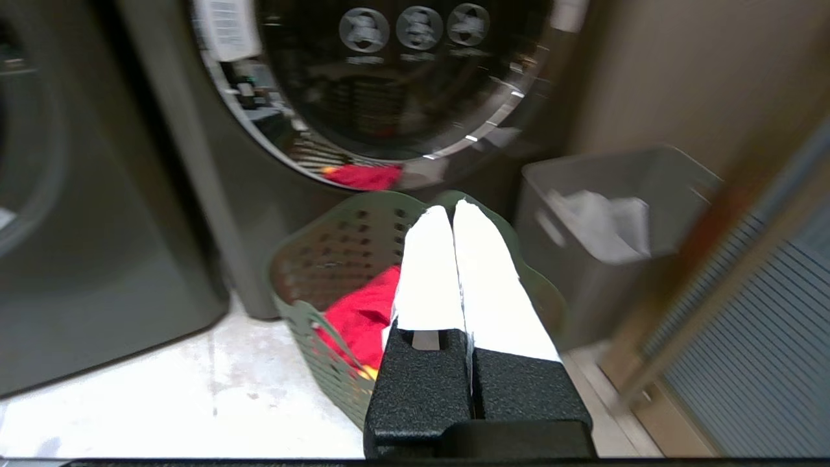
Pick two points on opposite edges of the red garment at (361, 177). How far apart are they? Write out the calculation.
True size: about 11.9 cm
Endpoints: (324, 176), (398, 178)
Apparent size = sqrt((398 - 324)^2 + (178 - 176)^2) = 74 px
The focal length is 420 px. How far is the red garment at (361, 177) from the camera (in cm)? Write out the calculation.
Depth = focal length * true size / apparent size = 420 * 11.9 / 74 = 67.5 cm
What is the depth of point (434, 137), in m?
0.692
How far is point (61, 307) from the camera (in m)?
0.641
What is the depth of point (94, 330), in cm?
69.3
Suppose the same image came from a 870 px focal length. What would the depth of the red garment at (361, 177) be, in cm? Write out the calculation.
Depth = focal length * true size / apparent size = 870 * 11.9 / 74 = 139.9 cm
